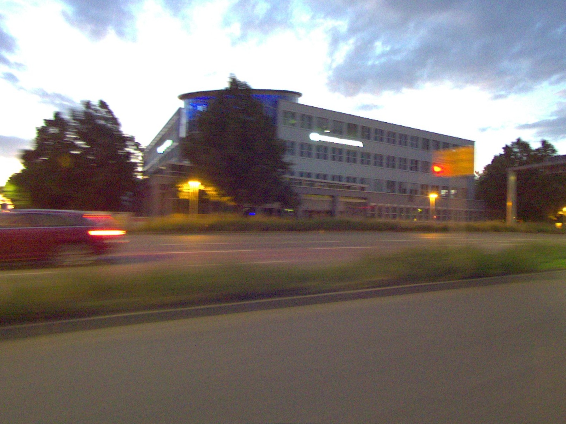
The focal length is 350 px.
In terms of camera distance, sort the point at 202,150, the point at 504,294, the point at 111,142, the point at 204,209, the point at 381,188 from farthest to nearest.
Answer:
the point at 381,188 → the point at 204,209 → the point at 111,142 → the point at 202,150 → the point at 504,294

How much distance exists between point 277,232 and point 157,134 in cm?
4780

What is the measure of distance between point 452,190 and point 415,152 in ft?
36.0

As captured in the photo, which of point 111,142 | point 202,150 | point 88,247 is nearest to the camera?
point 88,247

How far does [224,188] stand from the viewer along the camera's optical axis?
2788 cm

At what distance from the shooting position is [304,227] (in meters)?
25.4

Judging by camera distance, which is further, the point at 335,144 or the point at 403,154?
the point at 403,154

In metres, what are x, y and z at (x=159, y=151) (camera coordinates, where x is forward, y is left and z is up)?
(61.77, 21.77, 10.25)

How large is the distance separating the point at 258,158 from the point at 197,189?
18.9ft

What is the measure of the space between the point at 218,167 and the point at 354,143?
28.6m

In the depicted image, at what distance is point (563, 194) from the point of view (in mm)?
46806

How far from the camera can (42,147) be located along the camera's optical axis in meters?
35.4

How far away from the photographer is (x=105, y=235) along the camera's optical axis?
9.36m

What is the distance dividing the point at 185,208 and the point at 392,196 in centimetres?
2702

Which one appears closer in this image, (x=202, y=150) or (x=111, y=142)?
(x=202, y=150)

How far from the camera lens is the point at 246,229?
24.0 meters

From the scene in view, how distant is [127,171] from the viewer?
32.3 metres

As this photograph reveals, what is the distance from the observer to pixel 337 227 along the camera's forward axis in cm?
2678

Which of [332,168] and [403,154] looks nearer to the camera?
[332,168]

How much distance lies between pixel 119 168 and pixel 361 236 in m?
22.5

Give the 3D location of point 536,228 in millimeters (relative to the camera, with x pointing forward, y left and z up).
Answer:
(37051, -27255, -1675)

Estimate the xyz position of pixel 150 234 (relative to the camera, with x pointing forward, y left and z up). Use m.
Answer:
(21.39, 8.09, -1.30)

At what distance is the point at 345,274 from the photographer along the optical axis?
6.81 m
